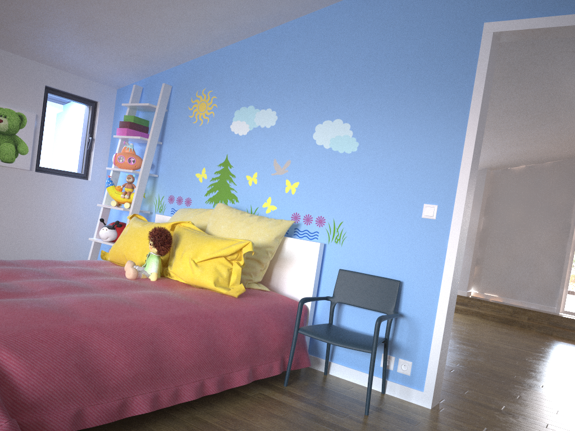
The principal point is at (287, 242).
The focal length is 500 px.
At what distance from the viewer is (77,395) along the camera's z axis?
1.75 m

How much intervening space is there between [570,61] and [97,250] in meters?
4.33

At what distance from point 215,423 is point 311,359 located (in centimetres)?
113

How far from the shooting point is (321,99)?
3.25 m

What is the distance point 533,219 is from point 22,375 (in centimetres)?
851

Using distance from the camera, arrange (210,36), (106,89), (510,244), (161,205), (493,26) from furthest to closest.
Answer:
(510,244) → (106,89) → (161,205) → (210,36) → (493,26)

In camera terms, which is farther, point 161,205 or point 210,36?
point 161,205

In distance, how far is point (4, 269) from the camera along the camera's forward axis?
2.49m

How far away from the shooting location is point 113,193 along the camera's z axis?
398 cm

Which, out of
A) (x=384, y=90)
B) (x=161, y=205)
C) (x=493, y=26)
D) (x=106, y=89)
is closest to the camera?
(x=493, y=26)

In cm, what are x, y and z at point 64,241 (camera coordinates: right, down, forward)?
(-191, -2, 426)

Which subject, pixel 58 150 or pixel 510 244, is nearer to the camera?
pixel 58 150

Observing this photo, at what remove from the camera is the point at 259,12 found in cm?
328

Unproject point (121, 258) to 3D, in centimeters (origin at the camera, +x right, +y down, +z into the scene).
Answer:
(-108, 11, 324)

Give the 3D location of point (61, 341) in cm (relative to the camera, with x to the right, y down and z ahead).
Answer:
(-80, 35, 176)

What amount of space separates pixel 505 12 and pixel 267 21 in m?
1.54

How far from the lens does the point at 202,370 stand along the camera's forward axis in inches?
89.3

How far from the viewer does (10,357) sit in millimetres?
1604

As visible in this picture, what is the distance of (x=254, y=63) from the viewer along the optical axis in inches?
141

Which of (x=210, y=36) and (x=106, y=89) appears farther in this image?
(x=106, y=89)

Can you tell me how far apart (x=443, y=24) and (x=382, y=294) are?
157 centimetres

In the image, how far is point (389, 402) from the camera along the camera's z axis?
2.77 m

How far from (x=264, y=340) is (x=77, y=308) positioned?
1.02 meters
